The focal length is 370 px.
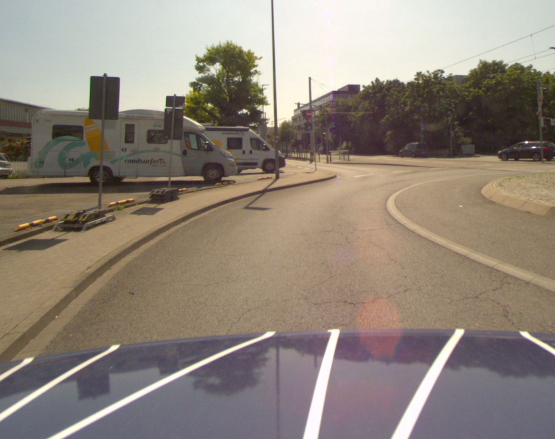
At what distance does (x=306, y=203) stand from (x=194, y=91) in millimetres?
33739

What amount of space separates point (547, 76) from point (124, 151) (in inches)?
1887

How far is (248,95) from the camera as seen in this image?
1628 inches

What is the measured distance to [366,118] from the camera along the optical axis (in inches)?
2280

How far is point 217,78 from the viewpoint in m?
39.2

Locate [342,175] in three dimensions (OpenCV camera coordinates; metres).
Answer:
(3.50, -2.30, 19.15)

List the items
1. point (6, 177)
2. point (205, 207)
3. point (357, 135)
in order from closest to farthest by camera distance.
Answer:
point (205, 207), point (6, 177), point (357, 135)

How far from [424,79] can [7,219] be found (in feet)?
142

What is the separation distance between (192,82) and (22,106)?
79.3 feet

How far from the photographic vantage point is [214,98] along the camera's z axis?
132ft

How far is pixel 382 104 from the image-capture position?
200 feet

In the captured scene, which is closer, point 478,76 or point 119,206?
point 119,206

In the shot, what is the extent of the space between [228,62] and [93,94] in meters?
35.3

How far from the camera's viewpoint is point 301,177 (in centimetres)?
1845

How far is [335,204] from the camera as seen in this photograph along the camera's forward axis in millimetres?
10348

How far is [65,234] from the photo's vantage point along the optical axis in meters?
7.51

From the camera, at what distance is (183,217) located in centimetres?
922

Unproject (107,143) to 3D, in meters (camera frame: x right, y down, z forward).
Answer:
(-5.91, -2.76, 13.94)

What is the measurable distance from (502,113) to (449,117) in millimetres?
8033

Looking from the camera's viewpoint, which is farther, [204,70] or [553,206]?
[204,70]

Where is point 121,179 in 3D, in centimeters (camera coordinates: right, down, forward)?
(-545, -155, 1421)

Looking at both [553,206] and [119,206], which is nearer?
[553,206]

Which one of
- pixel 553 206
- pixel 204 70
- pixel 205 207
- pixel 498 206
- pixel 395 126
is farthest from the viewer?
pixel 395 126
